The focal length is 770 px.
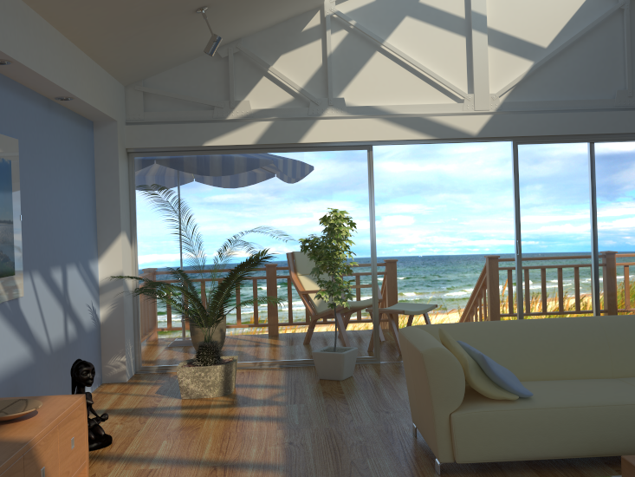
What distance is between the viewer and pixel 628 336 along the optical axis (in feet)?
14.9

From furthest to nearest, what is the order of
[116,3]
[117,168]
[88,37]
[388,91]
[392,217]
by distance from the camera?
1. [392,217]
2. [388,91]
3. [117,168]
4. [88,37]
5. [116,3]

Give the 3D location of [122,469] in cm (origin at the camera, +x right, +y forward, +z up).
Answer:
(-105, 417, -124)

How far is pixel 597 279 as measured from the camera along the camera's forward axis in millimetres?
7034

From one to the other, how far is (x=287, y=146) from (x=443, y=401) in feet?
11.6

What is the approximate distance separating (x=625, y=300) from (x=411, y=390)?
135 inches

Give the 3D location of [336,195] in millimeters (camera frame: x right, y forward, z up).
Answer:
(173, 6971, 390)

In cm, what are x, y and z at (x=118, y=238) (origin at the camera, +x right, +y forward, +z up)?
(-168, 648, 0)

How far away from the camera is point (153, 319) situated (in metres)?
6.93

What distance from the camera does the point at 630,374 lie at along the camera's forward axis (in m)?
4.49

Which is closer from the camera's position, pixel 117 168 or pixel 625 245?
pixel 117 168

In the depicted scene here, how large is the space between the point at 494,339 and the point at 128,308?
344 cm

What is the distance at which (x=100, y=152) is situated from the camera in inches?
254

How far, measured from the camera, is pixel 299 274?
6970 millimetres

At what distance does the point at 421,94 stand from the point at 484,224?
6.90 meters

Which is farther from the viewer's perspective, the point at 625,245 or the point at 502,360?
the point at 625,245

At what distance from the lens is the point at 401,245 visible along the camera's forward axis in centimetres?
1360

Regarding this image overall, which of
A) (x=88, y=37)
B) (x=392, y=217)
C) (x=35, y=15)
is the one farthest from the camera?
(x=392, y=217)

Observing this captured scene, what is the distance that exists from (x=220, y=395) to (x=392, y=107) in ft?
9.67

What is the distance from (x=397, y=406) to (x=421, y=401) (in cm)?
125

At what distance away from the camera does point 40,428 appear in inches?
129

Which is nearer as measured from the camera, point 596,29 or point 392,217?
point 596,29

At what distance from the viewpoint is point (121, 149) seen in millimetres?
6601
